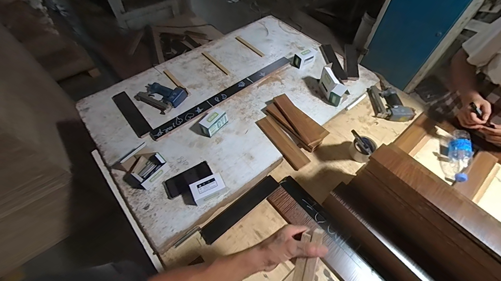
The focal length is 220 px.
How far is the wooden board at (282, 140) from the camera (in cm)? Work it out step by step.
Edges: (262, 118), (303, 167)
Real size parallel to the image plane ≈ 25.4 cm
Size in pixels = √((303 - 262)² + (167 - 118)²) = 64 px
Distance from the camera = focal length × real size / size in pixels = 220 × 25.4 / 64 = 87.3 cm
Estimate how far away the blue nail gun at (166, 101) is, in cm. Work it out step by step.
Edges: (134, 97), (188, 93)
Real size parallel to the image plane ≈ 24.3 cm
Size in pixels = √((188 - 134)² + (97 - 93)²) = 54 px
Distance from the camera = focal length × real size / size in pixels = 220 × 24.3 / 54 = 99.0 cm
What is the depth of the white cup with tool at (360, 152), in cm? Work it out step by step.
Edges: (369, 137), (353, 160)
Real size parallel to the image plane ≈ 10.5 cm
Size in pixels = √((369 - 353)² + (160 - 137)²) = 28 px
Distance from the camera = focal length × real size / size in pixels = 220 × 10.5 / 28 = 82.5 cm
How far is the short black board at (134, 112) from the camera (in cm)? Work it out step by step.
Edges: (117, 93), (146, 135)
Real size parallel to the image plane ≈ 21.6 cm
Size in pixels = √((146 - 117)² + (135 - 93)²) = 51 px
Distance from the camera = focal length × real size / size in pixels = 220 × 21.6 / 51 = 93.2 cm
